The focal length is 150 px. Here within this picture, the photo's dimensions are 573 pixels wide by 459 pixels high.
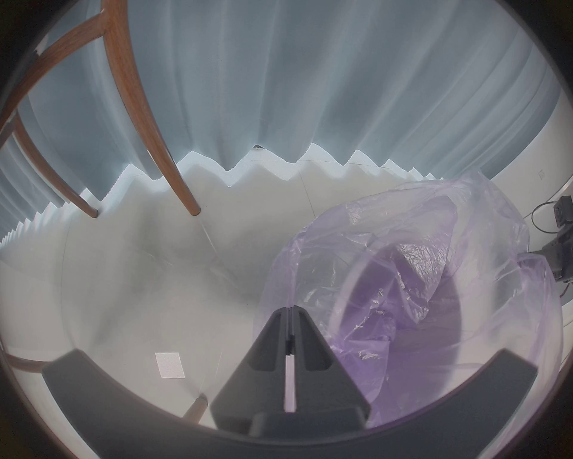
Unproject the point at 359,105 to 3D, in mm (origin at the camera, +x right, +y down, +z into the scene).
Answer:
(192, -328, 313)

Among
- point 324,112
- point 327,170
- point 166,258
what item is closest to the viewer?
point 166,258

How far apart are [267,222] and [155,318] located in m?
0.34

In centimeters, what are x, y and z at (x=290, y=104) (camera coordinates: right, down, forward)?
(1.0, -28.1, 28.5)

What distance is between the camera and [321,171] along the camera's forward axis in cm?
49.9

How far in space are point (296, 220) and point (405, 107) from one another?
50.9cm

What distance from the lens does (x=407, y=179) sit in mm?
616

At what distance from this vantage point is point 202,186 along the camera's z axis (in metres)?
0.38

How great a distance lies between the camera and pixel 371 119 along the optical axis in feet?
1.07

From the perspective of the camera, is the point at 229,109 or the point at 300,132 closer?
the point at 229,109

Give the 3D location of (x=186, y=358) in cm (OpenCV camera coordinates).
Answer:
(-19.9, 25.5, 21.9)

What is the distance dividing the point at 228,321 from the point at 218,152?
383mm

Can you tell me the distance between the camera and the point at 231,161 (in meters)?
0.36

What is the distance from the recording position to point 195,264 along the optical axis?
0.30 m

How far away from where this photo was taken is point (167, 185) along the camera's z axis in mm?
363

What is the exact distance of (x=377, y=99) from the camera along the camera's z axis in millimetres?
276

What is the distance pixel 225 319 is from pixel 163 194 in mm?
360

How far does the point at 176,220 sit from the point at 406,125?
74.7 cm

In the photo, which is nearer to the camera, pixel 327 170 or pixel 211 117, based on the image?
pixel 211 117

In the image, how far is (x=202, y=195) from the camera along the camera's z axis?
374mm

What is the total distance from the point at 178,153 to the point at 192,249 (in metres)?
0.27

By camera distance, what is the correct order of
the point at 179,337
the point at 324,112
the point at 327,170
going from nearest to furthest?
the point at 179,337 → the point at 324,112 → the point at 327,170
